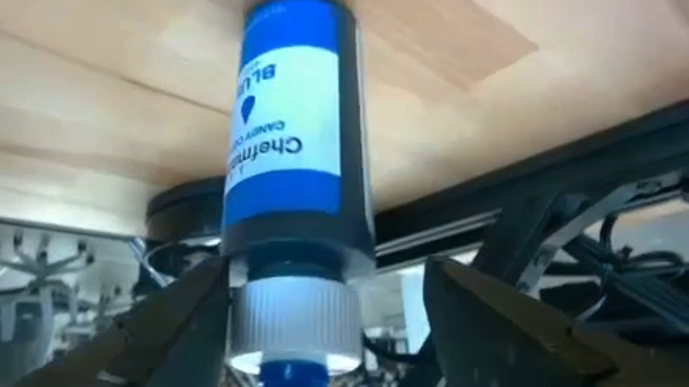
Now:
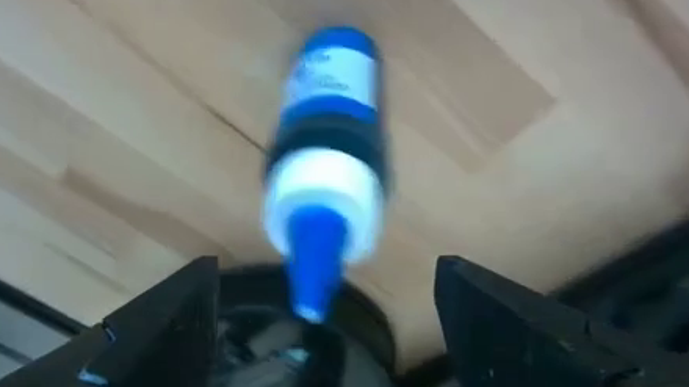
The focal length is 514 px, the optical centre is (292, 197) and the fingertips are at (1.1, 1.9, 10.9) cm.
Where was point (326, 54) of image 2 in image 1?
[273, 61]
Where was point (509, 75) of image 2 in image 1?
[491, 32]
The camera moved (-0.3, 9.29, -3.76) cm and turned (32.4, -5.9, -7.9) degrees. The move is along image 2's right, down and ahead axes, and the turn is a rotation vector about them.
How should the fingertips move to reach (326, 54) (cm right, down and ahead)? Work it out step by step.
In image 1: (273, 61)
Lens distortion: small
With the camera's turn undone = (273, 61) rotated by (-32.4, 5.9, 7.9) degrees = (326, 362)
Disparity in y = 362 − 54 = 308 px
Pixels from centre = 362 − 197 = 165 px
Depth = (focal length × move down − pixels from centre × move ahead) / disparity = (514 × 9.29 − 165 × (-3.76)) / 308 = (4775.06 − (-620.4)) / 308 = 5395.46 / 308 = 17.5 cm
Right of the camera = (x − centre x) × depth / focal length = (326 − 292) × 17.5 / 514 = 1.2 cm
Down from the camera = (y − centre y) × depth / focal length = (54 − 197) × 17.5 / 514 = -4.9 cm
Offset = (right, down, depth) − fingertips = (1.2, -4.9, 17.5) − (1.1, 1.9, 10.9) = (0.1, -6.8, 6.6) cm
Between the fingers? no
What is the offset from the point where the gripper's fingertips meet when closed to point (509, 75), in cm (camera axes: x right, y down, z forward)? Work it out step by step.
In image 1: (491, 32)
Lens distortion: small
With the camera's turn undone = (491, 32) rotated by (-32.4, 5.9, 7.9) degrees = (556, 364)
Disparity in y = 364 − 75 = 289 px
Pixels from centre = 364 − 197 = 167 px
Depth = (focal length × move down − pixels from centre × move ahead) / disparity = (514 × 9.29 − 167 × (-3.76)) / 289 = (4775.06 − (-627.92)) / 289 = 5402.98 / 289 = 18.7 cm
Right of the camera = (x − centre x) × depth / focal length = (509 − 292) × 18.7 / 514 = 7.9 cm
Down from the camera = (y − centre y) × depth / focal length = (75 − 197) × 18.7 / 514 = -4.4 cm
Offset = (right, down, depth) − fingertips = (7.9, -4.4, 18.7) − (1.1, 1.9, 10.9) = (6.8, -6.3, 7.8) cm
Between the fingers? no
